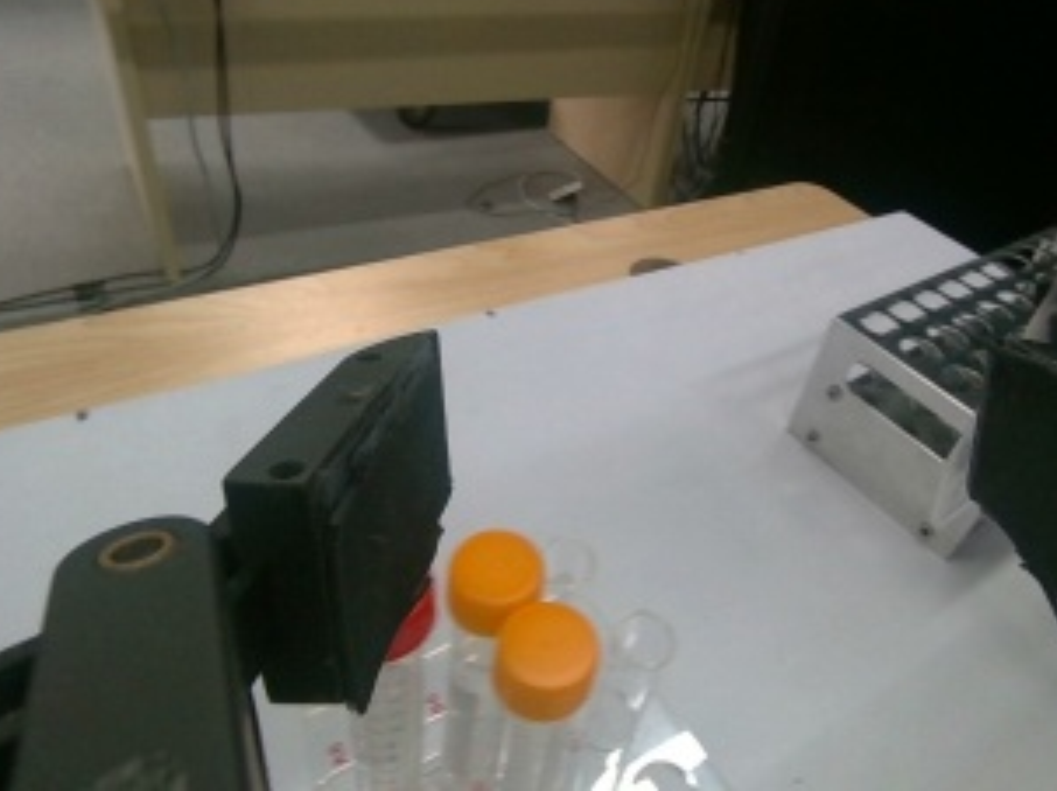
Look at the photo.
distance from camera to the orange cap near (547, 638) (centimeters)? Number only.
14.9

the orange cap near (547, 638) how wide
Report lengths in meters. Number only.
0.019

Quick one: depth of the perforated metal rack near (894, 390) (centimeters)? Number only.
35.8

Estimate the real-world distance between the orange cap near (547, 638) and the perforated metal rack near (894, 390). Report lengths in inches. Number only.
10.0

